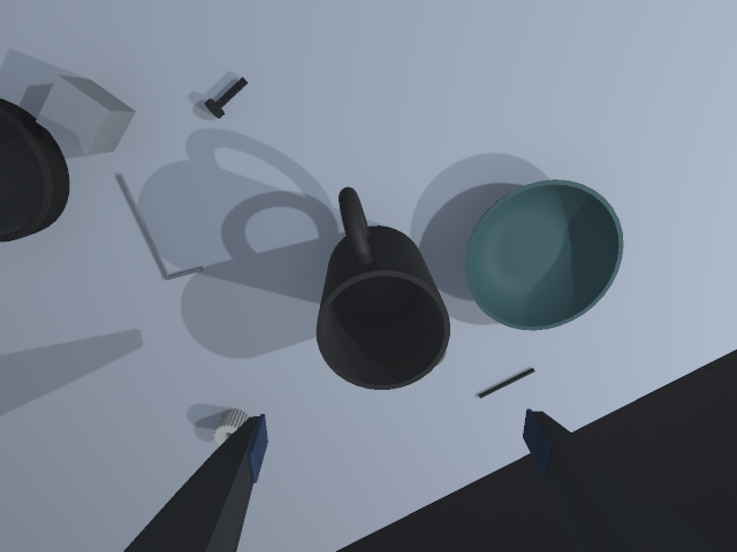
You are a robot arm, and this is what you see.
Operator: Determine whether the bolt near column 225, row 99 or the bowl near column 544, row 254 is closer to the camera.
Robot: bolt
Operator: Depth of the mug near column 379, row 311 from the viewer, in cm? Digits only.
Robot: 31.7
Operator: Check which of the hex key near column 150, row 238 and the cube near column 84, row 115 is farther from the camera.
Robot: hex key
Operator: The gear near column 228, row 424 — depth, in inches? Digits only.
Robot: 13.0
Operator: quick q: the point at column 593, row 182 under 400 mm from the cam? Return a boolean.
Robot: True
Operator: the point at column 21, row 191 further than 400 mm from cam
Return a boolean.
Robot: False
